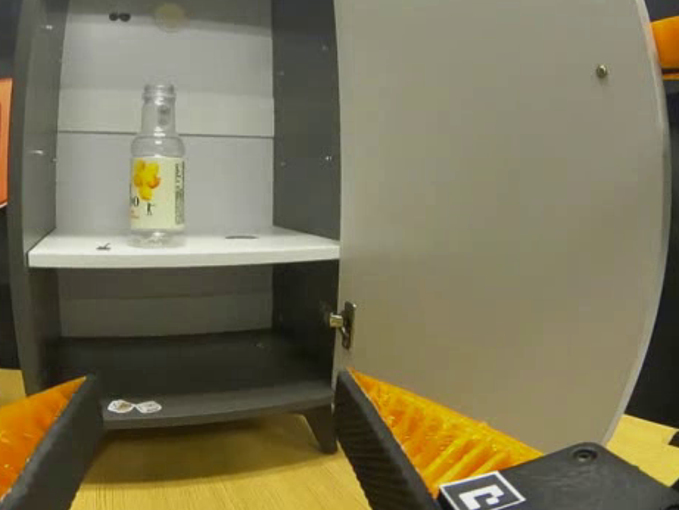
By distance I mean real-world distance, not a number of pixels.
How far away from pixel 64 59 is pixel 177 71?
17.8cm

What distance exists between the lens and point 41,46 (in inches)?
14.57

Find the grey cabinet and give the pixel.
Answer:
(40, 81)

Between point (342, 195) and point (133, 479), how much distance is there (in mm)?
467

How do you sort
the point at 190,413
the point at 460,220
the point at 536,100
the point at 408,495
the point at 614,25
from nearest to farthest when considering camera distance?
1. the point at 408,495
2. the point at 614,25
3. the point at 536,100
4. the point at 460,220
5. the point at 190,413

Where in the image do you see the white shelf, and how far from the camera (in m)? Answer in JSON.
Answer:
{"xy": [237, 248], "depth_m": 0.493}

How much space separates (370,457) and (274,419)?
23.64 inches

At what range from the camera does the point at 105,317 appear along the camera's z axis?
648 mm

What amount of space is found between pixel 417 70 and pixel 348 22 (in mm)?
141

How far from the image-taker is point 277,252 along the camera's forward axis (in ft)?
1.589

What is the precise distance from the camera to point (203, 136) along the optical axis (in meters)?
0.671

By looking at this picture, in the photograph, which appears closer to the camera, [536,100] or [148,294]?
[536,100]

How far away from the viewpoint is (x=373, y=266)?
1.592ft

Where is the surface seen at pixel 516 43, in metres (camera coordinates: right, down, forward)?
(0.138, -0.163, 0.296)

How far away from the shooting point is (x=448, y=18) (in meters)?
0.347

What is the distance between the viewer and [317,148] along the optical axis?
22.77 inches

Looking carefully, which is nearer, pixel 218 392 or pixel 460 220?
pixel 460 220

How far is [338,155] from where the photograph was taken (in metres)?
0.536

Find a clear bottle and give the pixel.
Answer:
(158, 167)

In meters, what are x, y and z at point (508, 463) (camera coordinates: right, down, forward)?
(0.045, 0.061, 0.104)
